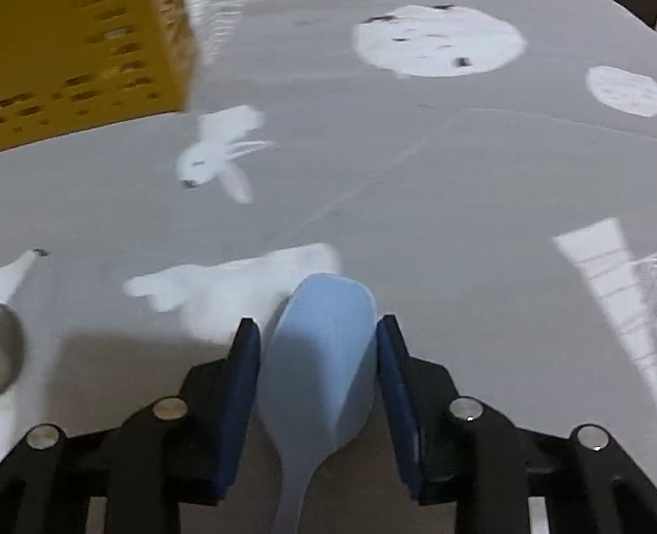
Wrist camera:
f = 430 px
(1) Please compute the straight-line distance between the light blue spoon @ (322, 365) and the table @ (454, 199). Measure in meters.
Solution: 0.094
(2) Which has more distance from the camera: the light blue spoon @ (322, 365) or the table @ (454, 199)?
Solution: table
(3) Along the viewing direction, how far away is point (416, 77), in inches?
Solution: 8.5
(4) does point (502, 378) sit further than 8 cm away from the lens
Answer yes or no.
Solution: yes
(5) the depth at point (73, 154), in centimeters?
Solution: 20.1
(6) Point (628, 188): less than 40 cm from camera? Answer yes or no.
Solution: yes
